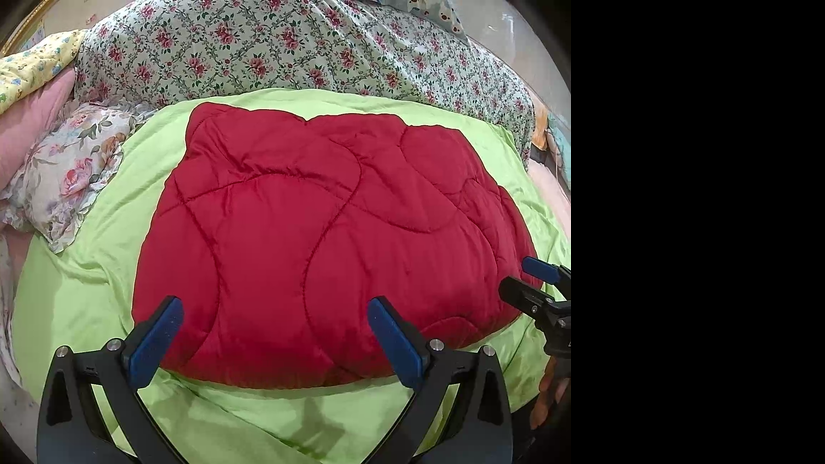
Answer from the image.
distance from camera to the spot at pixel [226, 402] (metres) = 0.160
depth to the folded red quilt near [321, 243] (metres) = 0.147
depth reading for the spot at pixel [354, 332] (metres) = 0.121
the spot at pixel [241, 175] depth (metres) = 0.191
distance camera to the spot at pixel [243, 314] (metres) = 0.128
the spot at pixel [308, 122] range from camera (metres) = 0.249
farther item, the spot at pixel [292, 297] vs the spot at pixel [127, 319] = spot at pixel [127, 319]
